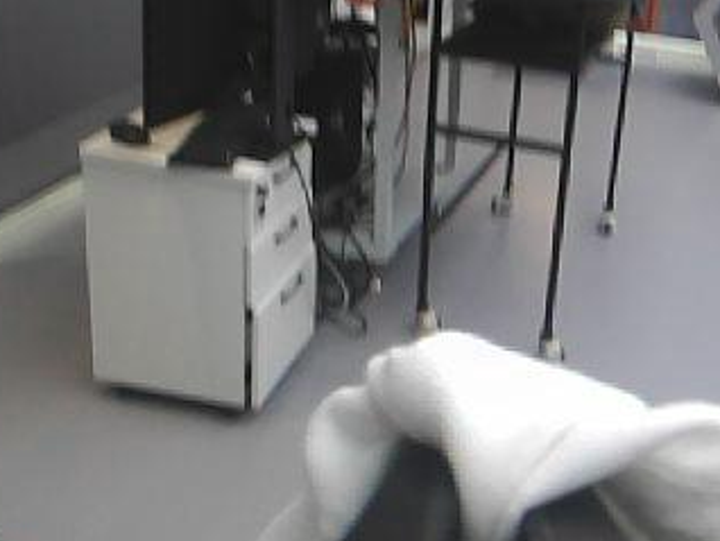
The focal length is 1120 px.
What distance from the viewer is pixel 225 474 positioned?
258.1 cm

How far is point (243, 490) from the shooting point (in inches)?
99.69

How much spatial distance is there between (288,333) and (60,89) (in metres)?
1.397

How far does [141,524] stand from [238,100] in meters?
0.964

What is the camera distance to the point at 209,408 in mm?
2818

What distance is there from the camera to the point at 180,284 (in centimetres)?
266.2

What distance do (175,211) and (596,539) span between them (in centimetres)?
252.5

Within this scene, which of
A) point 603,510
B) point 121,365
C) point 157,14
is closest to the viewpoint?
point 603,510

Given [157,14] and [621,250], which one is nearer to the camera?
[157,14]

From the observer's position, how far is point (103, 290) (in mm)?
2739

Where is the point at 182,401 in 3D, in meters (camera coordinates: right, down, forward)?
(-0.434, 0.322, 2.843)

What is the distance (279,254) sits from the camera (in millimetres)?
2740

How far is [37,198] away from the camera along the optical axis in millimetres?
3847

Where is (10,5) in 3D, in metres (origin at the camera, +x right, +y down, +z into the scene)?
(-1.026, -0.786, 3.410)

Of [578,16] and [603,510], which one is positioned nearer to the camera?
[603,510]

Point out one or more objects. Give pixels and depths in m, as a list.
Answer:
- white drawer cabinet (191, 272): 2.635 m

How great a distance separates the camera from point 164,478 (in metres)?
2.570

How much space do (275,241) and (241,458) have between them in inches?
20.03
